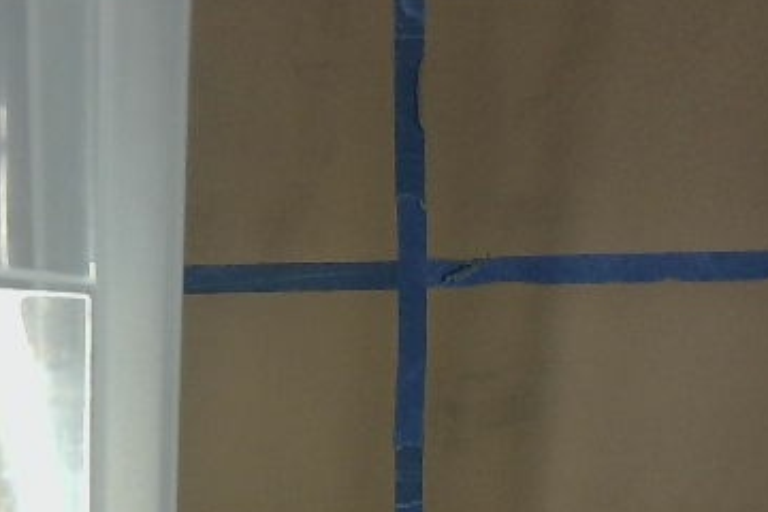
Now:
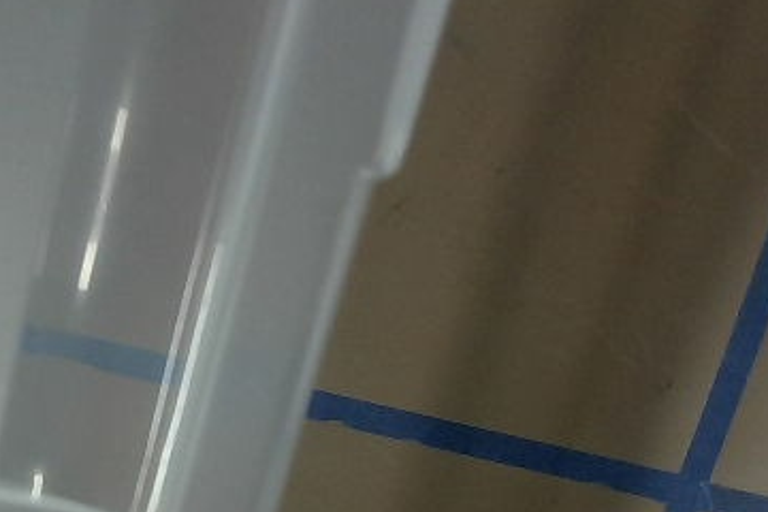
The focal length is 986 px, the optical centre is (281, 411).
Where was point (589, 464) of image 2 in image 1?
out of view
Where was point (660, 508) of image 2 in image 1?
out of view
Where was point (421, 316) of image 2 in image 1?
out of view
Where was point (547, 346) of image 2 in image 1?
out of view
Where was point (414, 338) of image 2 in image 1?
out of view
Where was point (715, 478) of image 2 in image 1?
out of view
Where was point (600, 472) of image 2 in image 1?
out of view
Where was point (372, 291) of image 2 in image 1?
out of view
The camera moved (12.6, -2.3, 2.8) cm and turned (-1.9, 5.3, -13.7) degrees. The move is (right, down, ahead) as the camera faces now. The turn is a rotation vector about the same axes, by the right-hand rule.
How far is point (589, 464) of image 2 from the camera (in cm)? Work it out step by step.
In image 1: out of view, so can't triangulate
Depth ≈ 31.6 cm
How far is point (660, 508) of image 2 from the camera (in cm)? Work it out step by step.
In image 1: out of view, so can't triangulate
Depth ≈ 31.9 cm
